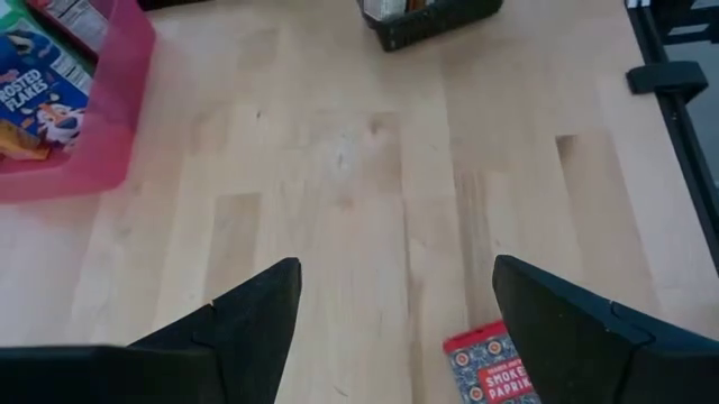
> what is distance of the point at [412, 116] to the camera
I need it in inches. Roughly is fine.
approx. 14 in
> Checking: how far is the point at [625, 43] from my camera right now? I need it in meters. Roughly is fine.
approx. 0.35 m
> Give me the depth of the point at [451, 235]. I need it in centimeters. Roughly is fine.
approx. 31 cm
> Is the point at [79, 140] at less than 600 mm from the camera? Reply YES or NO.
YES
